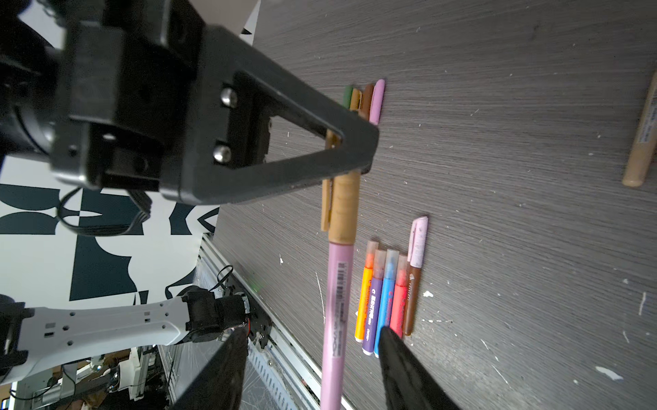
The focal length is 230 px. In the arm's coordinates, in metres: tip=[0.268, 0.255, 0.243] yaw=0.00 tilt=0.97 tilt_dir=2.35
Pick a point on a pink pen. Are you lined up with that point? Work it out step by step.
Pink pen: at (335, 312)
Spot straight below the gripper: (335, 329)
Gap right in the picture ≈ 0.001 m
Gap up in the picture ≈ 0.008 m
Picture right, in the arm's axes = (cos(yaw), sin(yaw)) = (cos(0.00), sin(0.00)) = (1.000, 0.000)
Picture up, in the arm's axes = (-sin(yaw), cos(yaw)) = (0.000, 1.000)
Move = gap right × picture right + gap up × picture up = 0.001 × (1.000, 0.000) + 0.008 × (0.000, 1.000) = (0.001, 0.008) m
New position = tip + move = (0.268, 0.255) + (0.001, 0.008) = (0.269, 0.263) m
Length of the move = √(0.001² + 0.008²) = 0.008 m
Lined up (within 0.02 m)? 0.008 < 0.02, so yes
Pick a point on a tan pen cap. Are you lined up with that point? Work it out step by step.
Tan pen cap: at (344, 209)
Spot straight below the gripper: (335, 329)
Gap right in the picture ≈ 0.011 m
Gap up in the picture ≈ 0.050 m
Picture right, in the arm's axes = (cos(yaw), sin(yaw)) = (cos(0.00), sin(0.00)) = (1.000, 0.000)
Picture up, in the arm's axes = (-sin(yaw), cos(yaw)) = (0.000, 1.000)
Move = gap right × picture right + gap up × picture up = 0.011 × (1.000, 0.000) + 0.050 × (0.000, 1.000) = (0.011, 0.050) m
New position = tip + move = (0.268, 0.255) + (0.011, 0.050) = (0.279, 0.305) m
Length of the move = √(0.011² + 0.050²) = 0.051 m
Lined up (within 0.02 m)? 0.051 ≥ 0.02, so no
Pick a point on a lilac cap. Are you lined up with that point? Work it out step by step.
Lilac cap: at (417, 245)
Spot straight below the gripper: (335, 329)
Gap right in the picture ≈ -0.038 m (as if seen from straight overhead; perspective puts the point's pixel right of the landing spot)
Gap up in the picture ≈ 0.037 m
Picture right, in the arm's axes = (cos(yaw), sin(yaw)) = (cos(0.00), sin(0.00)) = (1.000, 0.000)
Picture up, in the arm's axes = (-sin(yaw), cos(yaw)) = (0.000, 1.000)
Move = gap right × picture right + gap up × picture up = -0.038 × (1.000, 0.000) + 0.037 × (0.000, 1.000) = (-0.038, 0.037) m
New position = tip + move = (0.268, 0.255) + (-0.038, 0.037) = (0.230, 0.292) m
Length of the move = √((-0.038)² + 0.037²) = 0.053 m
Lined up (within 0.02 m)? 0.053 ≥ 0.02, so no
